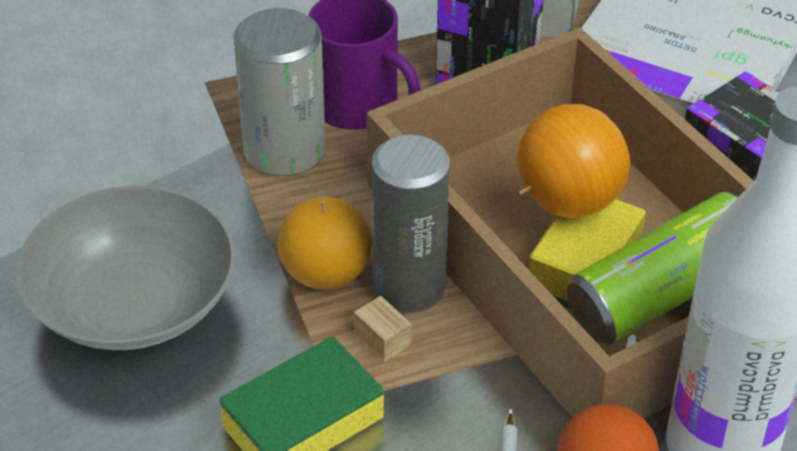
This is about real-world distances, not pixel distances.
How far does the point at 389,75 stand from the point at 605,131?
0.746ft

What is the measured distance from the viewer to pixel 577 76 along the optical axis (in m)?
1.30

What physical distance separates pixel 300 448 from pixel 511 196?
0.30 meters

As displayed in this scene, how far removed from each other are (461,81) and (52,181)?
1199mm

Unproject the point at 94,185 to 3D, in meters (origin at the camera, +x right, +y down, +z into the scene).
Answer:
(-0.436, -0.057, 2.304)

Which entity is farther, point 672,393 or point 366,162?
point 366,162

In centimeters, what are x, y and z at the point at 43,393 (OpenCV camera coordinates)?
(-24.7, 11.7, 111.9)

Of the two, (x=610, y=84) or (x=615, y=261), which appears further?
(x=610, y=84)

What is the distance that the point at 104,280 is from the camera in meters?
1.19

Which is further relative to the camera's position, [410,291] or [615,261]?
[410,291]

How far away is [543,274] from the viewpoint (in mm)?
1161

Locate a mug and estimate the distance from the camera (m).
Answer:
(361, 65), 1.268 m

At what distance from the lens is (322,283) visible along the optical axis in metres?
1.16

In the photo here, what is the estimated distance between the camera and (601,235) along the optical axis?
1.17 meters

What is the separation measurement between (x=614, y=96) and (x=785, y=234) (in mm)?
368

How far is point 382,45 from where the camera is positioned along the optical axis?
1.26 m

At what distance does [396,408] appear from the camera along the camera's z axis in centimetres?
111.1

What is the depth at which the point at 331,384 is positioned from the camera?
108.4 cm
